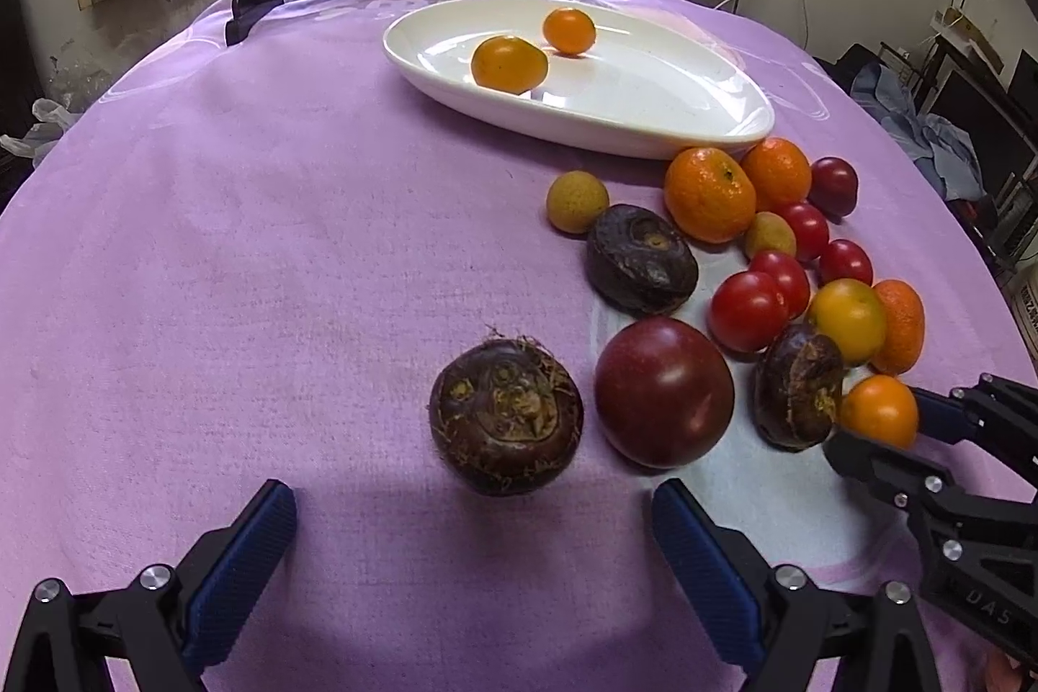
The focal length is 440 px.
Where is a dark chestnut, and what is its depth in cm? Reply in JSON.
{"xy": [506, 415], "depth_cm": 11.0}
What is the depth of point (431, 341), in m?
0.143
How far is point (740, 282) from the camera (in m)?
0.134
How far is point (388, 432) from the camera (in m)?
0.127
